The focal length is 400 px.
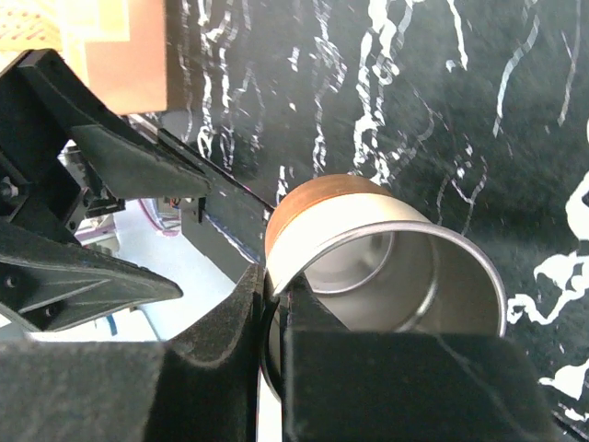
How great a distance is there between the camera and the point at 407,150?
24.7cm

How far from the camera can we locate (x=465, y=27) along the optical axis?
20.3 centimetres

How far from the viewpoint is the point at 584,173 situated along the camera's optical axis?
17.9cm

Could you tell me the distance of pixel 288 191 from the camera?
34.7cm

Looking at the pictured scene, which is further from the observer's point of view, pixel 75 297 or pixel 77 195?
pixel 77 195

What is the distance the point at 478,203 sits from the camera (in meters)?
0.22

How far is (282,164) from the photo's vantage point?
34.4 centimetres

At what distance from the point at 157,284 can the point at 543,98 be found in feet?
0.68

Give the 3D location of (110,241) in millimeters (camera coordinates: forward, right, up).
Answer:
(833, -384, -43)

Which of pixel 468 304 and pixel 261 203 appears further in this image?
pixel 261 203

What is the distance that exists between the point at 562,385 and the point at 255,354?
0.20 m

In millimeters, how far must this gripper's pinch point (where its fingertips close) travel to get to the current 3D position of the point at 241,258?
293

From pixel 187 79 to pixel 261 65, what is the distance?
136 mm

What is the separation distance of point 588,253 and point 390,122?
12.8cm

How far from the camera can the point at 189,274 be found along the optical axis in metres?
0.57

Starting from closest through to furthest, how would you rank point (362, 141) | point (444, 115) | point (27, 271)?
point (27, 271), point (444, 115), point (362, 141)

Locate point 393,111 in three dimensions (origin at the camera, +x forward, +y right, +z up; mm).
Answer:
(247, 61, 68)

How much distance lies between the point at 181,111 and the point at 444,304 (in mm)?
394

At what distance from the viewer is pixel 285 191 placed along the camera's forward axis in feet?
1.15

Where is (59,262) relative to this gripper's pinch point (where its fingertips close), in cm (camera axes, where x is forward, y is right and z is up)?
(3.7, -10.3, -0.1)

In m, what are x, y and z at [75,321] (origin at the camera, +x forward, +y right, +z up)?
(0.217, -0.120, -0.055)

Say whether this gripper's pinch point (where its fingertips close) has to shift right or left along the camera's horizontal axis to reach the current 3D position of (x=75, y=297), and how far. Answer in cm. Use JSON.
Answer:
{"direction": "left", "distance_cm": 11.2}

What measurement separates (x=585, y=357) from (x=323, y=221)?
0.17m

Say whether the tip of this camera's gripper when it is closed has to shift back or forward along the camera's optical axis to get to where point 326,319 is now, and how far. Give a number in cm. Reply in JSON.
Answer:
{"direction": "back", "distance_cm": 6.0}

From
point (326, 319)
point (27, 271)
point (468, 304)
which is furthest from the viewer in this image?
point (27, 271)

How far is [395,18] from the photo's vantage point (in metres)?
0.23
